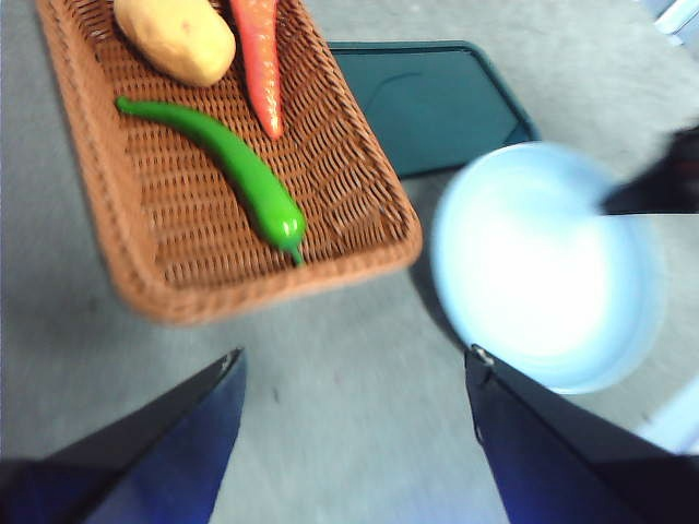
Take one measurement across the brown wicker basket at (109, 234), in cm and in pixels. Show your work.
True span ~ 19.4 cm
Edges: (81, 172), (354, 99)
Span in the image = sqrt((354 - 81)**2 + (172 - 99)**2) = 283 px
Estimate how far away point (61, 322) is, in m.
0.282
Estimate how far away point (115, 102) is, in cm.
34.6
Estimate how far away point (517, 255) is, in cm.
43.9
